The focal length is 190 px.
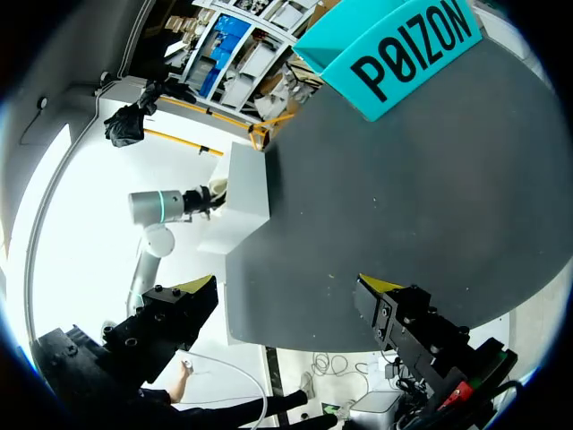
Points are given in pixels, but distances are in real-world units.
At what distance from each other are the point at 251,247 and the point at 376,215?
0.443 metres

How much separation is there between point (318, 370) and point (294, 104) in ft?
8.585

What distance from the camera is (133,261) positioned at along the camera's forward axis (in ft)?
3.600

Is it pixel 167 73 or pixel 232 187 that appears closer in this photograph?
pixel 232 187

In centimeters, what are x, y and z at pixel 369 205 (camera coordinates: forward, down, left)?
(30.7, -1.2, -14.1)

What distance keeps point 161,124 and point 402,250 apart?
235.0 centimetres

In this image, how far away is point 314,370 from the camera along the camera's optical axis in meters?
1.095

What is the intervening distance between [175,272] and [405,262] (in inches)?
62.22

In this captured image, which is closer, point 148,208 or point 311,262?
point 311,262

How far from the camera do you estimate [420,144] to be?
239 millimetres

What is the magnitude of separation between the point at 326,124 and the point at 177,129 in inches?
78.42

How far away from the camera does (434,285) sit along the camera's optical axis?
0.185 meters

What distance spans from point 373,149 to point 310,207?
0.193m

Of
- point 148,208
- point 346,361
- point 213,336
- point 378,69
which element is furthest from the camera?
point 213,336

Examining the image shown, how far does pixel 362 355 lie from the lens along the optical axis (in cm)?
85.8

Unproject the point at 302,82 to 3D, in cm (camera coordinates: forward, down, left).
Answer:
(146.3, -121.4, -13.3)

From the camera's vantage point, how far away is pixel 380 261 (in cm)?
26.7

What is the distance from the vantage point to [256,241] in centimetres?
60.1

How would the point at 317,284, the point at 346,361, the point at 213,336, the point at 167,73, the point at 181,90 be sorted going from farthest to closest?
the point at 167,73
the point at 181,90
the point at 213,336
the point at 346,361
the point at 317,284

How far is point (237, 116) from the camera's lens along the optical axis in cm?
216.1

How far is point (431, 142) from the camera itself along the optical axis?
221 millimetres

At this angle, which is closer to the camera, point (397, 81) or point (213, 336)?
point (397, 81)

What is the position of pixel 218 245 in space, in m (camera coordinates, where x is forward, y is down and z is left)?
(0.706, 0.131, 0.277)
